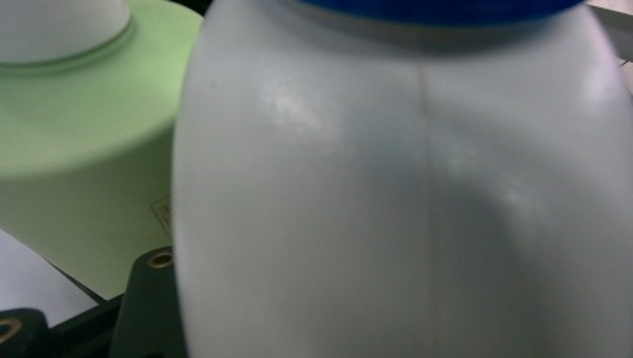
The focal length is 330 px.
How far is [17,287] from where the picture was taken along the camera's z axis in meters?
0.226

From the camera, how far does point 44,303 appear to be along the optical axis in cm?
22.1
